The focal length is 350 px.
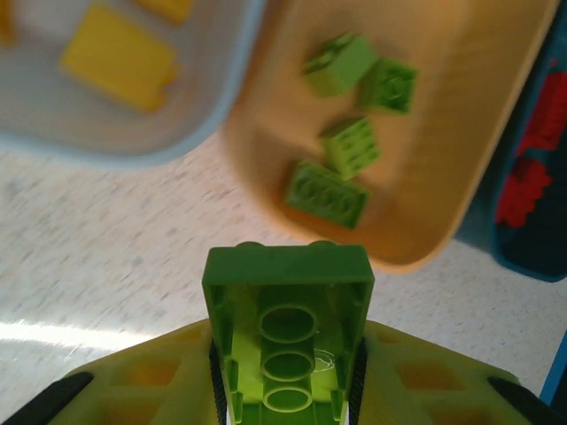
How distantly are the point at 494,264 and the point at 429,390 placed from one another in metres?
0.37

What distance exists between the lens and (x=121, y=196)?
19.5 cm

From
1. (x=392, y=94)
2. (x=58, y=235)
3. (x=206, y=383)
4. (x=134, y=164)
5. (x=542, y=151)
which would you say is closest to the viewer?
(x=206, y=383)

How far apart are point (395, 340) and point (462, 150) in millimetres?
205

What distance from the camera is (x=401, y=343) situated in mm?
75

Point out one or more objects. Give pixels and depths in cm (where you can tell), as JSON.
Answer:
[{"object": "white container", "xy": [178, 133], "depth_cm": 14.4}, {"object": "light green lego", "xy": [288, 282], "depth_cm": 6.7}, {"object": "dark teal container", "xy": [497, 240]}, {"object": "orange container", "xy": [443, 226], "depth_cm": 22.9}]

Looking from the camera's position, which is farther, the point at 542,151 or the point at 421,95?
the point at 542,151

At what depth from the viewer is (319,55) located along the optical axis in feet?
0.71

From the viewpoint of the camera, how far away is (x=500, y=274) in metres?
0.38

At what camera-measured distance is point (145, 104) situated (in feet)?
0.53

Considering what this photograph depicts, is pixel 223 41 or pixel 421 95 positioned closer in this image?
pixel 223 41

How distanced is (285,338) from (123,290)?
163 millimetres

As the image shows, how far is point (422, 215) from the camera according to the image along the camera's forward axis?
0.802 ft

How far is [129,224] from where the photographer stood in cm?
20.0

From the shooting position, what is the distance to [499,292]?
15.22 inches

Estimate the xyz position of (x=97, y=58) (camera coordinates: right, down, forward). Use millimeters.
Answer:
(-80, -66, 148)

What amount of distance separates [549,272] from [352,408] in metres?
0.32

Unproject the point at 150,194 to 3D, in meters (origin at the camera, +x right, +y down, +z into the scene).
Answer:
(-0.078, -0.010, 0.201)
